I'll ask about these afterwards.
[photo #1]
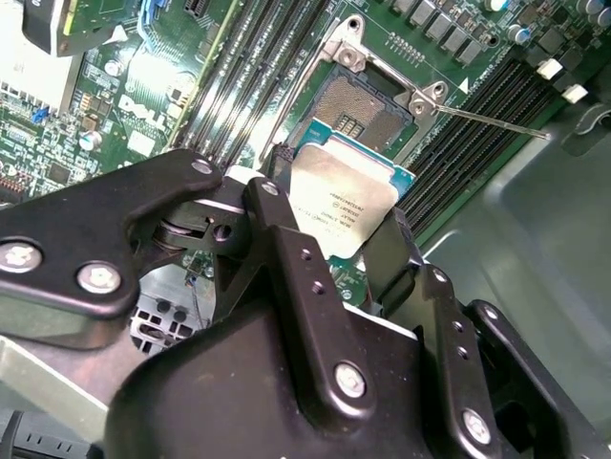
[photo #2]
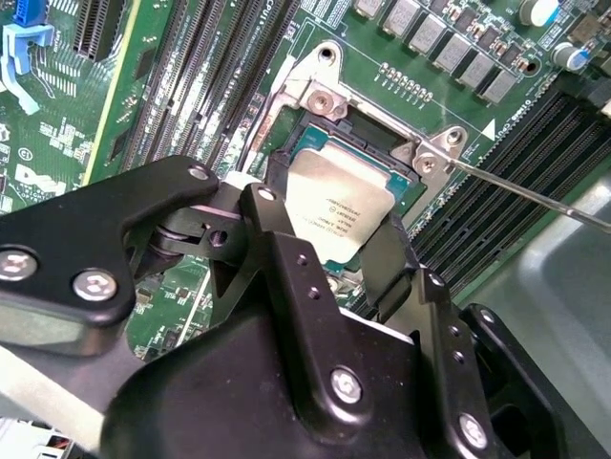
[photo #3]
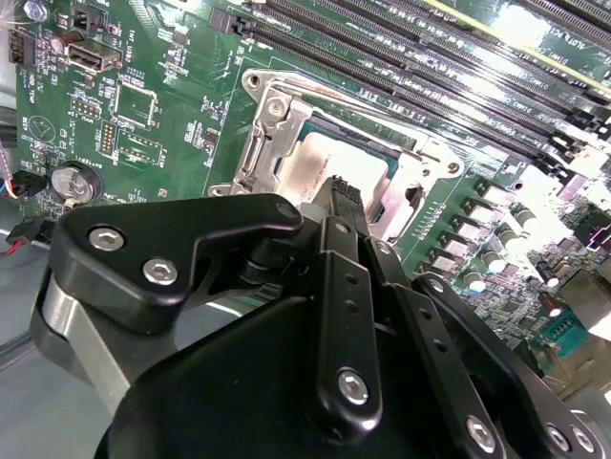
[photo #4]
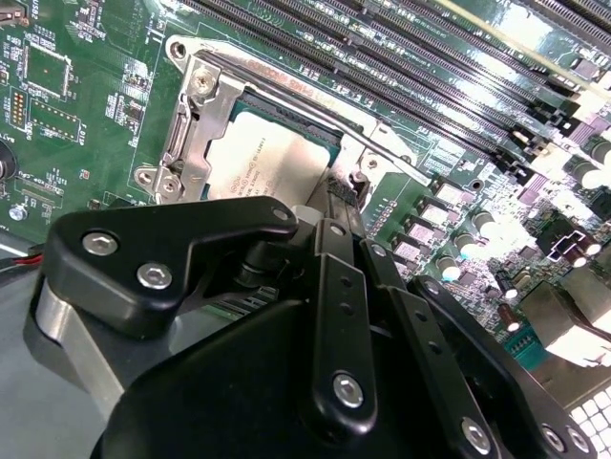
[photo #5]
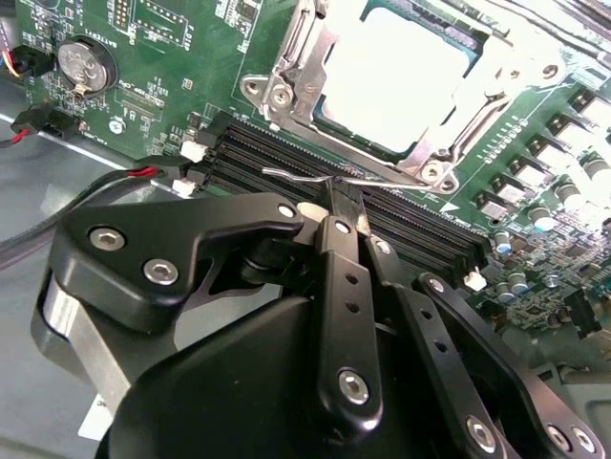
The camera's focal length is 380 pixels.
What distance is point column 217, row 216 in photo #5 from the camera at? 9.8cm
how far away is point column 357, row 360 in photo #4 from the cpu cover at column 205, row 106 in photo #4 10.7cm
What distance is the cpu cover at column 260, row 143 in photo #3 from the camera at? 16.2cm
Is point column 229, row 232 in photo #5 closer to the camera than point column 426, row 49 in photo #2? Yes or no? Yes
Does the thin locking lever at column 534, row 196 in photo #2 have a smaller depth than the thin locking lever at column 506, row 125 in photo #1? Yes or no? Yes
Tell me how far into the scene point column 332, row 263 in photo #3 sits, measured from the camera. 9.6cm
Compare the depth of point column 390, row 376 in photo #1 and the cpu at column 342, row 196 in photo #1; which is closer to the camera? Point column 390, row 376 in photo #1
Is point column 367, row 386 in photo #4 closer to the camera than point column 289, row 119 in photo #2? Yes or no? Yes
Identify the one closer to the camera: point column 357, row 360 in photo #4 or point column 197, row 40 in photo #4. Point column 357, row 360 in photo #4
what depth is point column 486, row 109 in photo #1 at 19.9cm
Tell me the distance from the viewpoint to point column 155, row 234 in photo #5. 8.2cm
